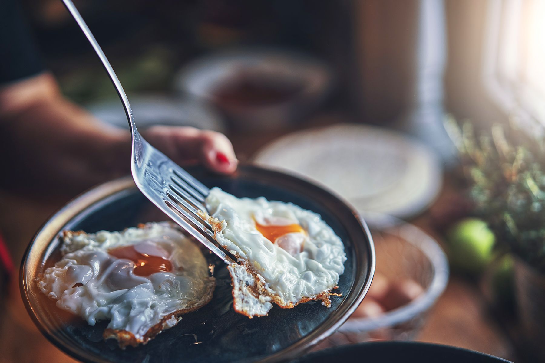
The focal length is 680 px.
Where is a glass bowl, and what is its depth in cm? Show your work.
Location: (399, 266)
Opposite edges: (376, 339), (421, 230)
Apparent span = √((421 - 376)² + (339 - 230)²) = 118 px
True span ≈ 13.0 cm
Depth = focal length × true span / apparent span = 680 × 13.0 / 118 = 74.9 cm
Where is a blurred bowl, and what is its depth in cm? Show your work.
Location: (257, 85)
Opposite edges: (175, 81), (327, 89)
Apparent span = √((327 - 175)² + (89 - 81)²) = 152 px
True span ≈ 23.5 cm
Depth = focal length × true span / apparent span = 680 × 23.5 / 152 = 105.1 cm
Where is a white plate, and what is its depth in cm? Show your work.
Location: (360, 166)
Opposite edges: (264, 147), (440, 184)
Apparent span = √((440 - 264)² + (184 - 147)²) = 180 px
True span ≈ 23.5 cm
Depth = focal length × true span / apparent span = 680 × 23.5 / 180 = 88.8 cm
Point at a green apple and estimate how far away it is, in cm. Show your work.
Location: (470, 246)
Opposite edges: (468, 273), (471, 218)
Apparent span = √((471 - 468)² + (273 - 218)²) = 55 px
True span ≈ 6.1 cm
Depth = focal length × true span / apparent span = 680 × 6.1 / 55 = 75.4 cm
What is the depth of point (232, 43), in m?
1.203
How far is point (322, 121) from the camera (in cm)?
104.3
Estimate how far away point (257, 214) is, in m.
0.556
